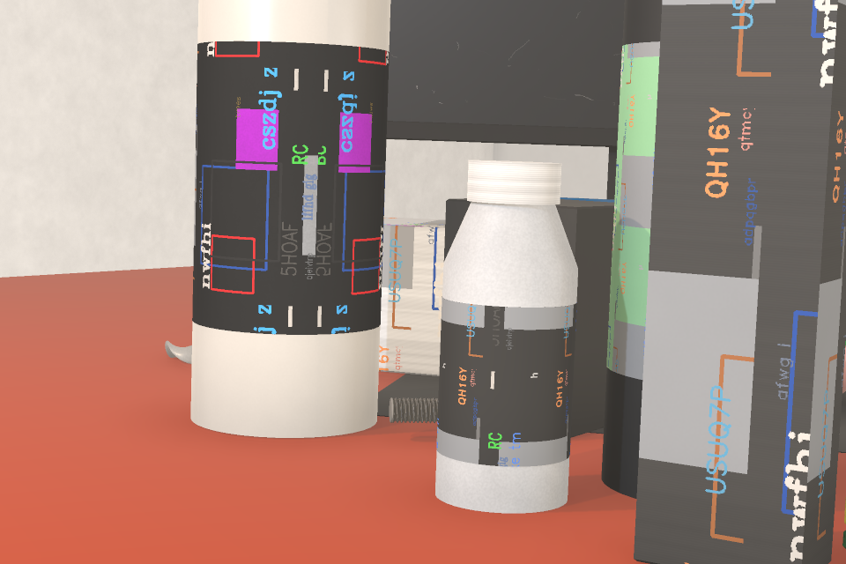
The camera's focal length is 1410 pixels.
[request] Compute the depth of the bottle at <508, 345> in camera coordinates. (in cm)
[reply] 43.7
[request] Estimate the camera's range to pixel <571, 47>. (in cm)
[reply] 89.6
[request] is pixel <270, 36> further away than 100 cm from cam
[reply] No
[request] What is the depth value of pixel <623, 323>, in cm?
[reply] 47.1
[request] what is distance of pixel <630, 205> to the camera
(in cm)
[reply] 46.6
